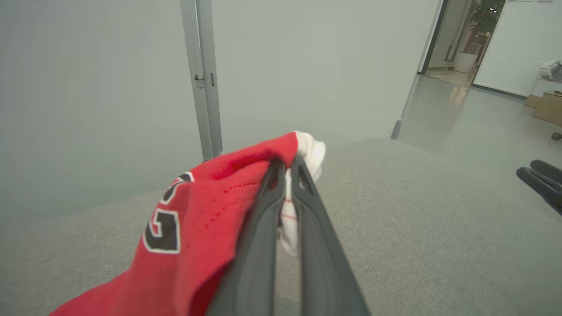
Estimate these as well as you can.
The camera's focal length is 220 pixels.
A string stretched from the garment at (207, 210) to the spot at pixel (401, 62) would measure 44.2 in.
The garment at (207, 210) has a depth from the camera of 2.9 in.
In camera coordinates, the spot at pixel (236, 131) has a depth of 28.4 in.
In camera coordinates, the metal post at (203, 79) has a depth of 23.5 in.
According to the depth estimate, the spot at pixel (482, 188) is 17.2 in from the camera.
